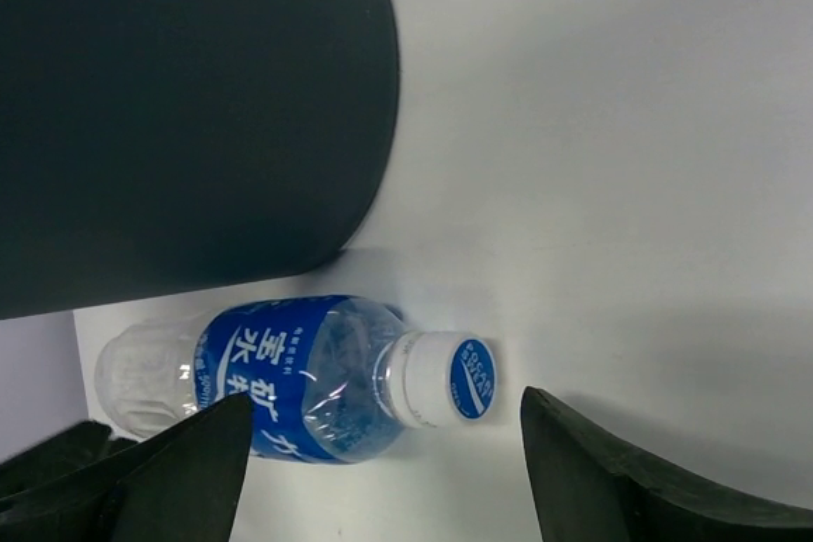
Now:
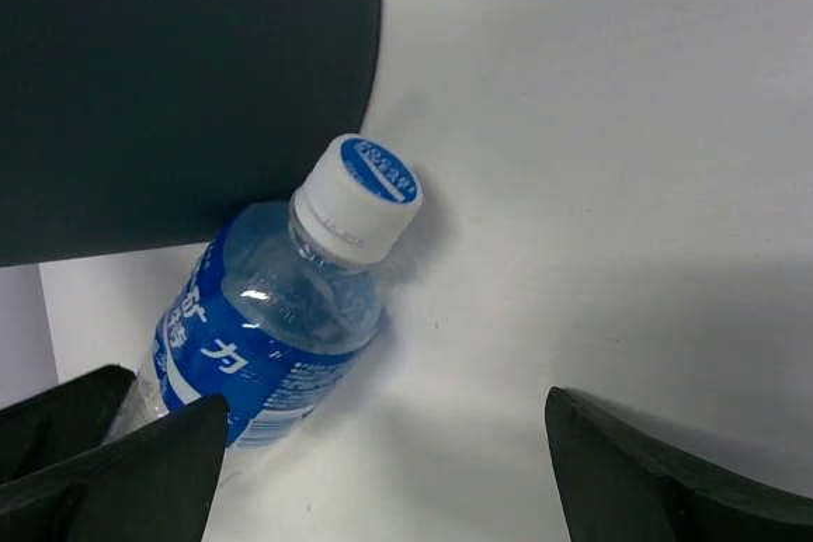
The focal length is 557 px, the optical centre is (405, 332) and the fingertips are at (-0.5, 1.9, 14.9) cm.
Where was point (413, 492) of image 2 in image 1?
[448, 510]
